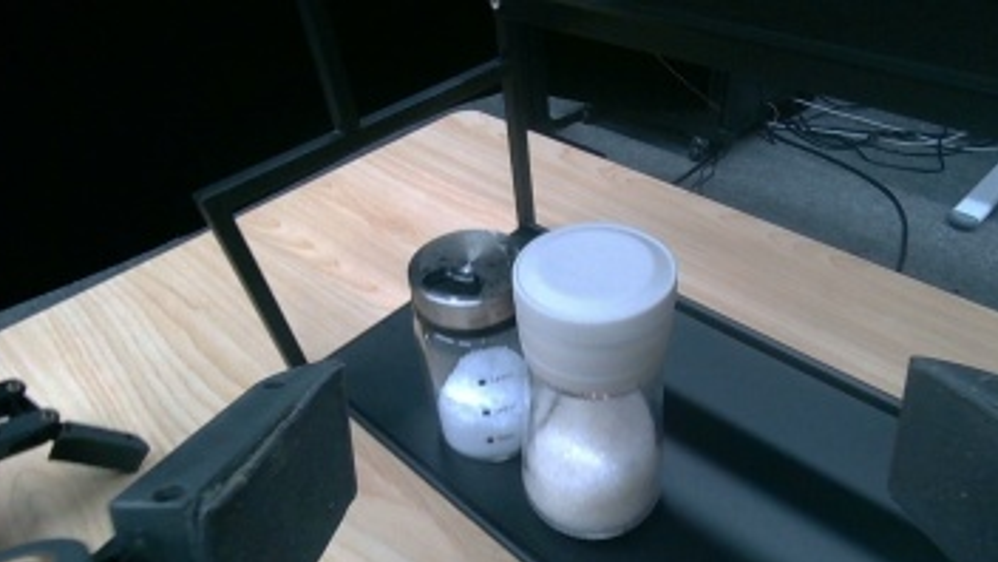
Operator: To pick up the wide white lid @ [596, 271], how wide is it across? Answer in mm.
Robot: 52 millimetres wide.
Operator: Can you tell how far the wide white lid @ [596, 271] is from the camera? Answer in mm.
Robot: The wide white lid @ [596, 271] sits about 210 millimetres away.
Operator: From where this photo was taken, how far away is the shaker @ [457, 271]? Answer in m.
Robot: Maybe 0.265 metres.
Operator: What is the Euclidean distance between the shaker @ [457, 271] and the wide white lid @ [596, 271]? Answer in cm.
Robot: They're about 7.9 centimetres apart.
